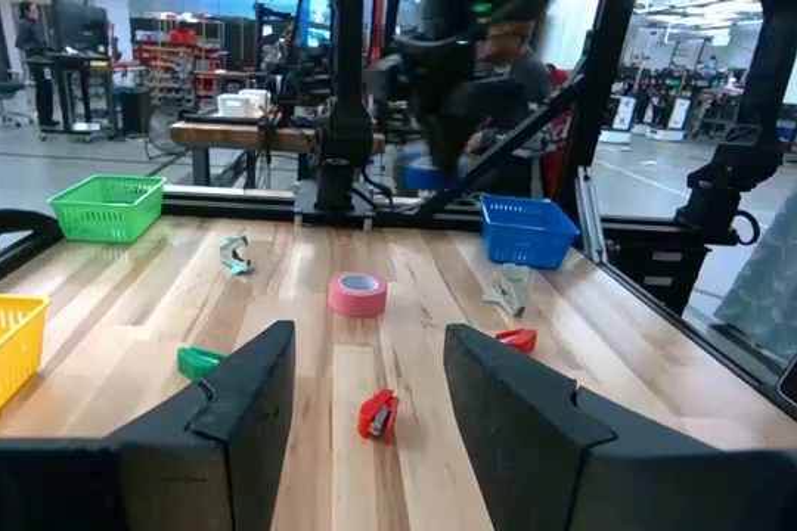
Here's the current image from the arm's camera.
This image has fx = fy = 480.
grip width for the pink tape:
5.9 centimeters.
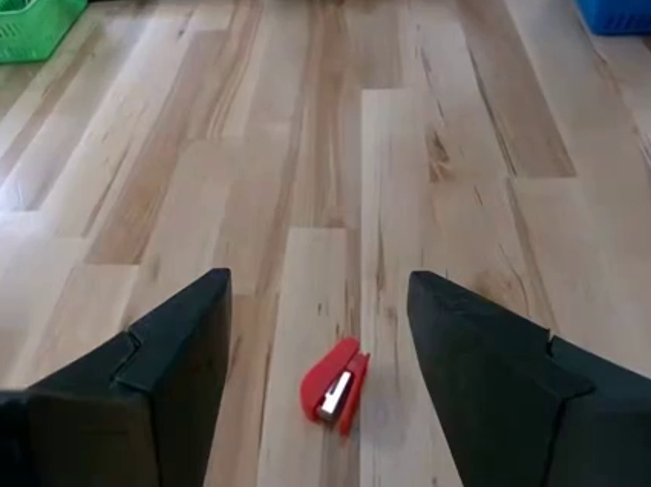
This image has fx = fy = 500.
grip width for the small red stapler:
2.5 centimeters.
